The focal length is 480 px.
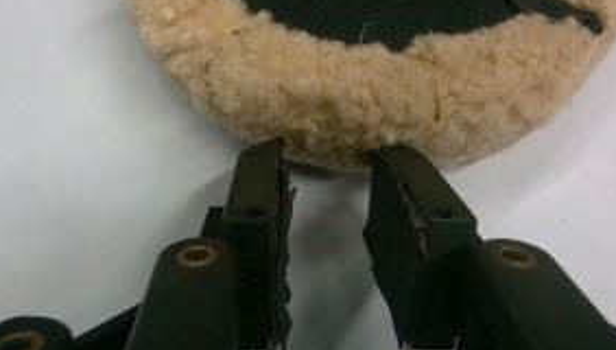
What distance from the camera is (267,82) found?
0.097 meters

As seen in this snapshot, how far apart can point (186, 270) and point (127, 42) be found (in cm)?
9.2

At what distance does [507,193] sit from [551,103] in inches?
0.99

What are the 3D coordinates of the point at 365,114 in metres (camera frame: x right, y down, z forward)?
(0.011, -0.012, 0.096)

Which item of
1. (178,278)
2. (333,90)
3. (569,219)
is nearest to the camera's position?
(178,278)

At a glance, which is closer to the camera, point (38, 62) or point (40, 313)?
point (40, 313)

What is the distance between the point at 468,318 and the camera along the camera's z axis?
0.073 meters

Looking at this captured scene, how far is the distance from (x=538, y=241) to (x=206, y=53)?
0.087 meters

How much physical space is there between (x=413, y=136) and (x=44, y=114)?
95 mm

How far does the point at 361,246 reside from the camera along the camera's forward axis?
0.369 ft

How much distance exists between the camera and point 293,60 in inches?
3.89

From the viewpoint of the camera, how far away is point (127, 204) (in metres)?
0.113

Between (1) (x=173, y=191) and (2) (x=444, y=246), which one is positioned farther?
(1) (x=173, y=191)

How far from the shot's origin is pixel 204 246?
0.072m

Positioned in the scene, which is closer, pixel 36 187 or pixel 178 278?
pixel 178 278

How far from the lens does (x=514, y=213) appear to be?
11.6 cm

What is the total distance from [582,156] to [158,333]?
4.47 inches

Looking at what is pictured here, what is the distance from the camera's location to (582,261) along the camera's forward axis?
0.368 ft

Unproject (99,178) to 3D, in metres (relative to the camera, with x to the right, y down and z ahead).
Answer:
(-0.052, 0.001, 0.116)

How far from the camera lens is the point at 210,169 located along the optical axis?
0.384ft

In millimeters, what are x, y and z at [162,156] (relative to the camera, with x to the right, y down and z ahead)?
(-37, -5, 119)

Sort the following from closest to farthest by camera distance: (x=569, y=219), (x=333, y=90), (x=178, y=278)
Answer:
(x=178, y=278), (x=333, y=90), (x=569, y=219)
